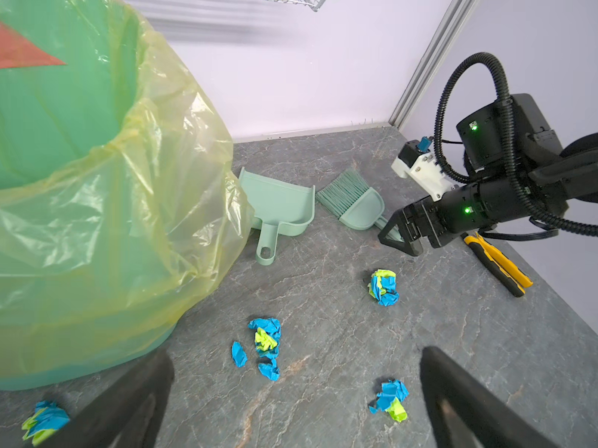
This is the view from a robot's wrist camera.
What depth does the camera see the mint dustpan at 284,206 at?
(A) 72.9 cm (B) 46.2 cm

(B) 46.2 cm

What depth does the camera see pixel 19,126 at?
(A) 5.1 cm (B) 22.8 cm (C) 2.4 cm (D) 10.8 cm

(B) 22.8 cm

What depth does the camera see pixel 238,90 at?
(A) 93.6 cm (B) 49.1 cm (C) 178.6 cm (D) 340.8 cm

(B) 49.1 cm

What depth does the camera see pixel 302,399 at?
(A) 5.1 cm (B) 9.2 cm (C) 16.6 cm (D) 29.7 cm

(D) 29.7 cm

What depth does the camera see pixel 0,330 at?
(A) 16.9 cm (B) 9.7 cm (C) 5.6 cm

(B) 9.7 cm

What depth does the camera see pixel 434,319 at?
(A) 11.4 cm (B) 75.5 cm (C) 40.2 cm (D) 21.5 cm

(C) 40.2 cm

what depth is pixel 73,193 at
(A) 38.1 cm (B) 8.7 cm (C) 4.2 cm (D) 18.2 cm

(B) 8.7 cm

